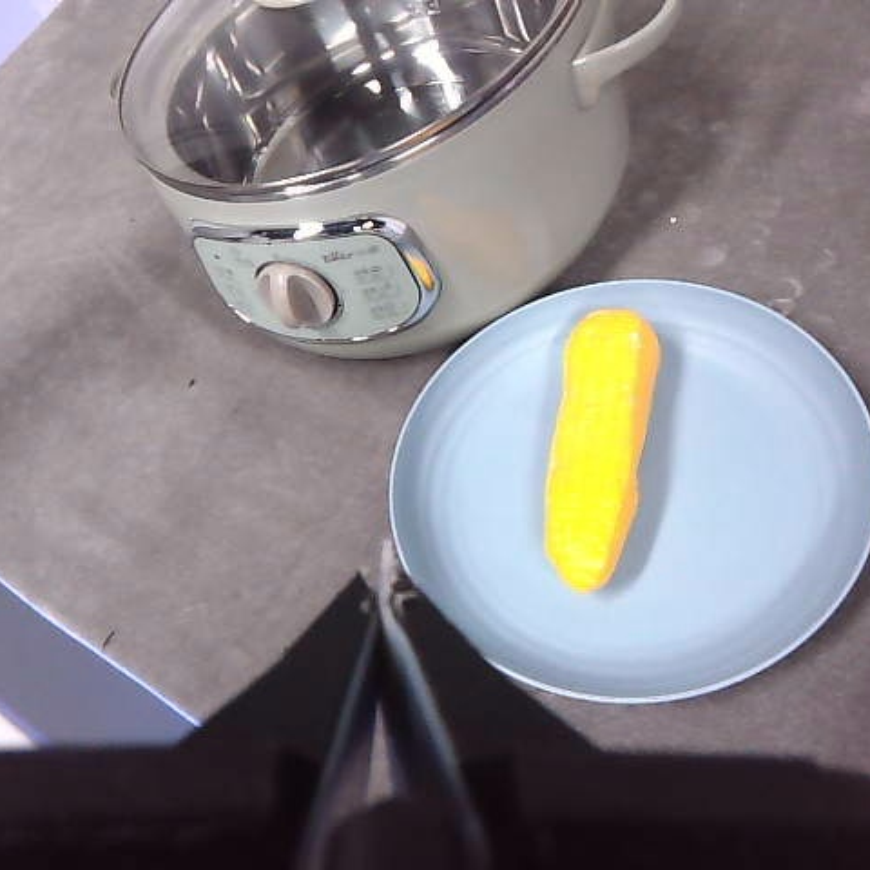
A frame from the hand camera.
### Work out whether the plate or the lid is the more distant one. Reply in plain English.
The lid lies farther out.

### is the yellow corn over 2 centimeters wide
Yes

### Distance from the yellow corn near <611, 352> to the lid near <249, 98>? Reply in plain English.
approx 27 centimeters

